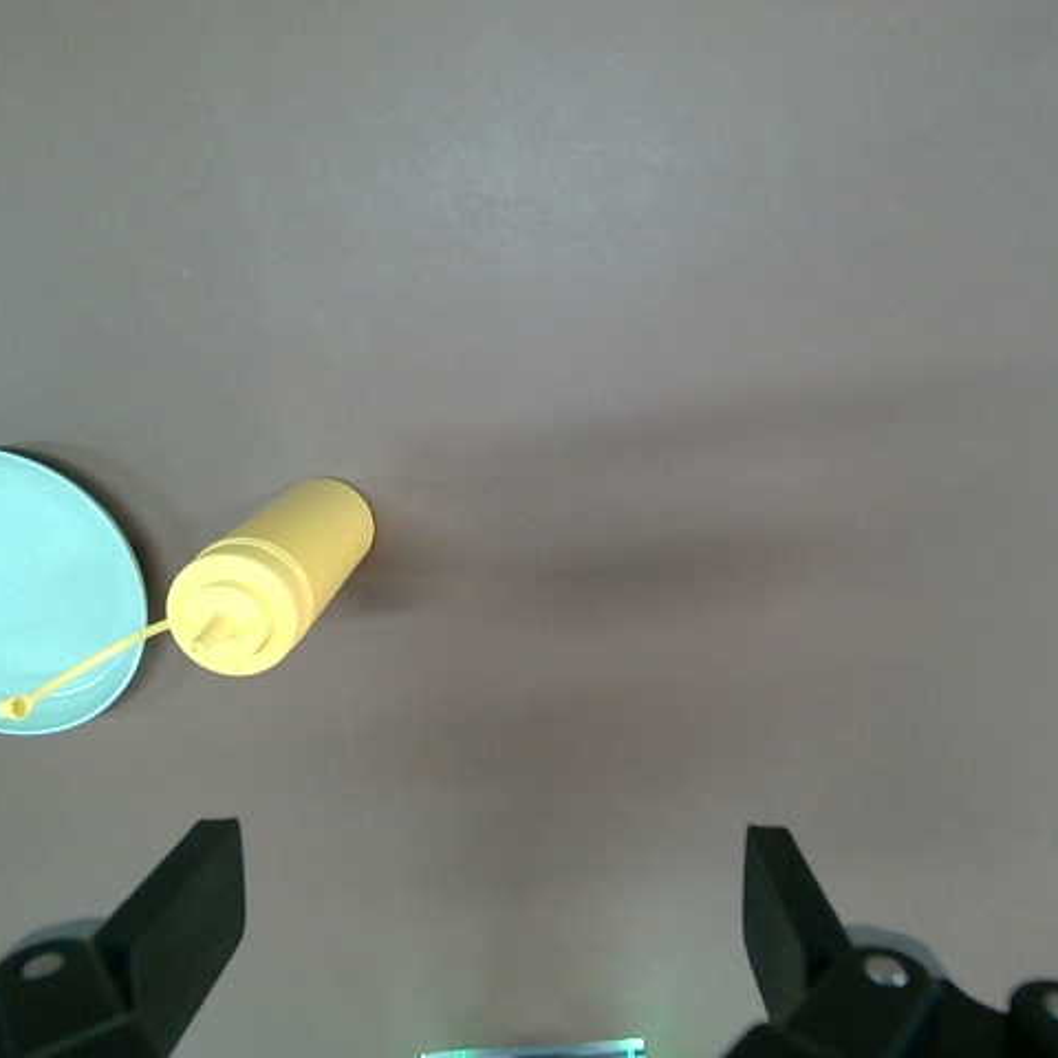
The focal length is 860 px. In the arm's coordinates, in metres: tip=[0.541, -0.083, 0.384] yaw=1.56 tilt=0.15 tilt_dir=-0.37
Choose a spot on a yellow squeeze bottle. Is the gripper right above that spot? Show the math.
Yellow squeeze bottle: pixel (256, 589)
Going straight down, the gripper lands at: (566, 473)
Gap right in the image ~ -0.139 m
Gap up in the image ~ -0.024 m
Image right, in the arm's axes = (cos(yaw), sin(yaw)) = (cos(1.56), sin(1.56)) = (0.011, 1.000)
Image up, in the arm's axes = (-sin(yaw), cos(yaw)) = (-1.000, 0.011)
Move = gap right * image right + gap up * image up = -0.139 * (0.011, 1.000) + (-0.024) * (-1.000, 0.011) = (0.022, -0.139) m
Target = tip + move = (0.541, -0.083) + (0.022, -0.139) = (0.563, -0.222) m
Distance to move = sqrt(0.022**2 + (-0.139)**2) = 0.141 m
Lined up (within 0.02 m)? 0.141 >= 0.02, so no
